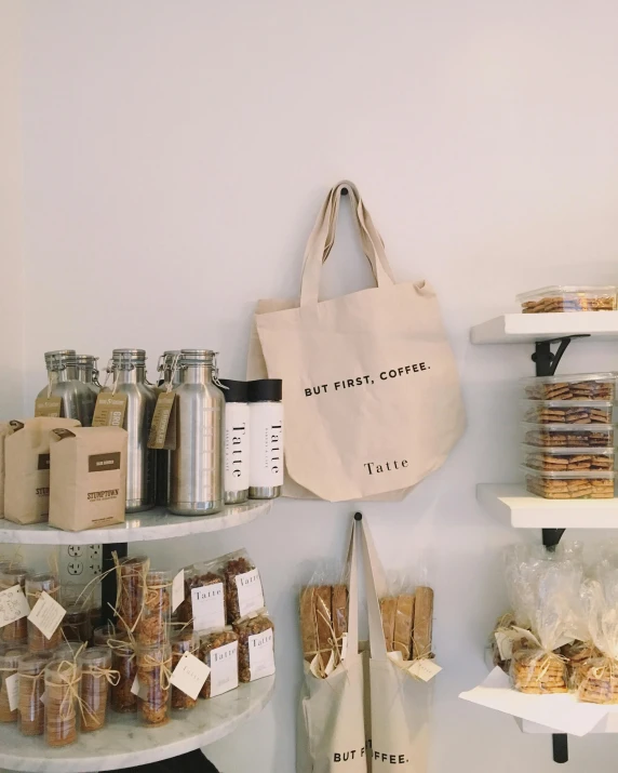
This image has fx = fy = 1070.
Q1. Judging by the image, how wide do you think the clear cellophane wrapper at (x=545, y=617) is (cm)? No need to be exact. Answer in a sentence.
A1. The clear cellophane wrapper at (x=545, y=617) is roughly 12 cm across.

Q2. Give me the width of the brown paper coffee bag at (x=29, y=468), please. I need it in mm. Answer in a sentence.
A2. The breadth of the brown paper coffee bag at (x=29, y=468) is about 74 mm.

